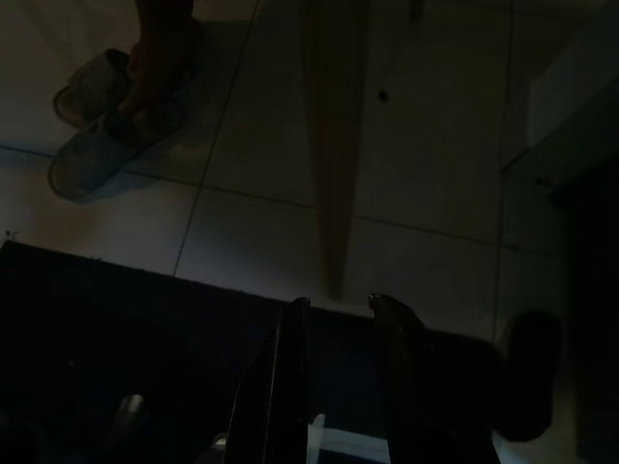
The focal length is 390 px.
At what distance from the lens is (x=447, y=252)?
0.700 meters

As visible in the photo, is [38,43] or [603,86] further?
[38,43]

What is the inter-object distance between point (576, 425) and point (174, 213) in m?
0.749

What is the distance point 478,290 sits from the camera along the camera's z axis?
0.685m

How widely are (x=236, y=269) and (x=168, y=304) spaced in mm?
124

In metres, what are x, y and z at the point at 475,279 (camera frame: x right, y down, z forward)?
(0.294, 0.094, 0.690)

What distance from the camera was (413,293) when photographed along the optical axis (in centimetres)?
67.3

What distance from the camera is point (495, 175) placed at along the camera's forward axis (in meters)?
0.756

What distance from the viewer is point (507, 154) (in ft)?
2.455

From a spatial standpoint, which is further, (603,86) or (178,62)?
(178,62)

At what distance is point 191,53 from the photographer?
744mm

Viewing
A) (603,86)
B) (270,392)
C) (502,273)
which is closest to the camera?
(270,392)

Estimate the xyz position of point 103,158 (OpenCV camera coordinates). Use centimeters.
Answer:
(-34.8, -11.6, 66.1)

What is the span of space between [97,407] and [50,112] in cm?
53.7

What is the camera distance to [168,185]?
0.708 m

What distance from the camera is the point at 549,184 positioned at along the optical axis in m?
0.759

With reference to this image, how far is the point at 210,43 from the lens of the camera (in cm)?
81.0

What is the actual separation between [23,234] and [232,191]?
36.0cm

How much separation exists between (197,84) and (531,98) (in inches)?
24.89

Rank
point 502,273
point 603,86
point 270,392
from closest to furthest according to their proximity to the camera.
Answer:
point 270,392
point 603,86
point 502,273

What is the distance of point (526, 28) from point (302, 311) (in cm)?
101.2

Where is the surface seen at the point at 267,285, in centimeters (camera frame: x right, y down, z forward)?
(-7.0, 9.9, 66.2)
